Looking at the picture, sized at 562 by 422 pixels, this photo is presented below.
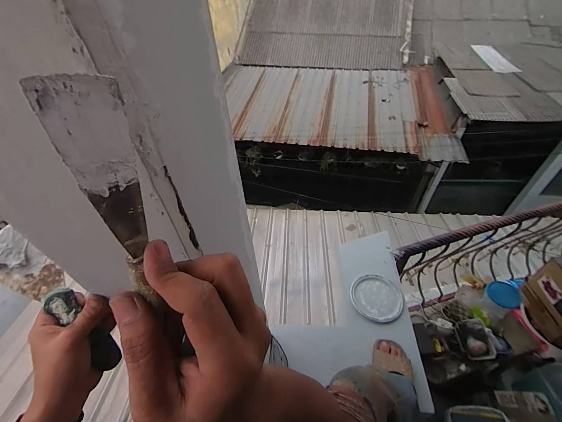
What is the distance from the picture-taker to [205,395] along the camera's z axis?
0.465 ft

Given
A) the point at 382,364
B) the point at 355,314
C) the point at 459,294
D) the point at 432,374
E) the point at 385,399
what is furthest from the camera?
the point at 459,294

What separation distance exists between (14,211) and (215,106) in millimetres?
193

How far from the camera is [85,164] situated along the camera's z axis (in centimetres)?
12.5

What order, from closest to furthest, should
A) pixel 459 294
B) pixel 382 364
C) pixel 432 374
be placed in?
pixel 382 364 → pixel 432 374 → pixel 459 294

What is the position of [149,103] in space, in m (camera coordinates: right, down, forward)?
(-0.079, -0.065, 0.169)

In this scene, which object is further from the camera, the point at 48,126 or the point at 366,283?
the point at 366,283

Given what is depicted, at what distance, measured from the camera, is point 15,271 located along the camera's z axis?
321 millimetres

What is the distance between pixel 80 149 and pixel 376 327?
3.343ft

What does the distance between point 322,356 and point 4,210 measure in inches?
36.54

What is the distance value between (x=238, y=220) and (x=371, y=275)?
0.771 m

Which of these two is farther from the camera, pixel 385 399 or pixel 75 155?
pixel 385 399

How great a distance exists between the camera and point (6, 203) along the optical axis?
20.0 centimetres

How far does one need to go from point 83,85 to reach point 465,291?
204.9cm

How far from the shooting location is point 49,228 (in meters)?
0.225

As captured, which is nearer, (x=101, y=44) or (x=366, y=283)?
(x=101, y=44)

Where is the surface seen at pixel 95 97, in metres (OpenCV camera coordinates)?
(-0.085, -0.052, 0.129)

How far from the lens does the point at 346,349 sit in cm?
90.5

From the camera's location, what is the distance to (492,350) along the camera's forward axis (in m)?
1.426

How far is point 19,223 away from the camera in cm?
21.0

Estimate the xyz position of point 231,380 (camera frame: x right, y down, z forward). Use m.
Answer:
(-0.025, 0.085, 0.140)

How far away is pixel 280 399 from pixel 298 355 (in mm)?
810

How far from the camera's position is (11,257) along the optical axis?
1.038 feet
